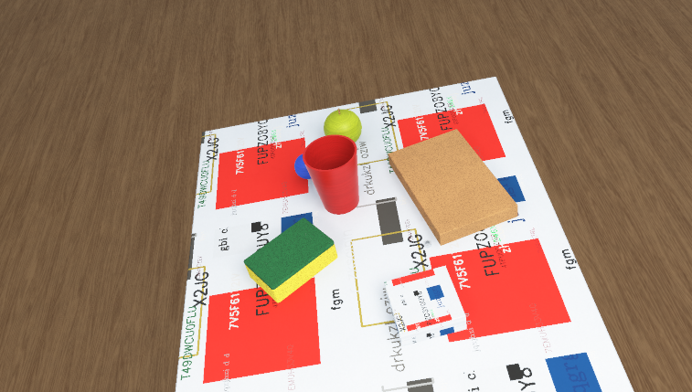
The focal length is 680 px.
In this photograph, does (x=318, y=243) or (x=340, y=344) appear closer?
(x=340, y=344)

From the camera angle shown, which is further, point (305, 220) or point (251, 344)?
point (305, 220)

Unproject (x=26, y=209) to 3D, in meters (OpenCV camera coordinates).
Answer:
(-1.087, 0.047, 2.304)

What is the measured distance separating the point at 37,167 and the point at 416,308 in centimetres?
206.8

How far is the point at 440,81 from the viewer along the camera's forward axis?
2.432 metres

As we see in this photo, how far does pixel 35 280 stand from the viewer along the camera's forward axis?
205.7cm

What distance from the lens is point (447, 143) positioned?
39.85 inches

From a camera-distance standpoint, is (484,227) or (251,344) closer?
(251,344)

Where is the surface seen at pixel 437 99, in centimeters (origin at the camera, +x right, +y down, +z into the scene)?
(15.2, -16.1, 112.9)

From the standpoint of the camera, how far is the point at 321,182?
0.924 meters

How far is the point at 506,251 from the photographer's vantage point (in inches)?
34.55

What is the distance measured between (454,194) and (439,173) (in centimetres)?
4.9

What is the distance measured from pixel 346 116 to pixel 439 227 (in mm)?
257

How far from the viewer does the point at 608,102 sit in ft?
7.222

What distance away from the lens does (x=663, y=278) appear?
5.563 ft

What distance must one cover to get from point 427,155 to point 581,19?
1.845 meters

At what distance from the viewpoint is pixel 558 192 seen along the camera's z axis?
6.427 ft

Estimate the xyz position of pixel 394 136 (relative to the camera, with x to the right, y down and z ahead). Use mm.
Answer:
(77, -95, 1079)

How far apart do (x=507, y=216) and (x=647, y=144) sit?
133.4 centimetres

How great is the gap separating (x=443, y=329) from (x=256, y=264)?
25.9 cm

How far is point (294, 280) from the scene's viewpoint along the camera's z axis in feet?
2.874
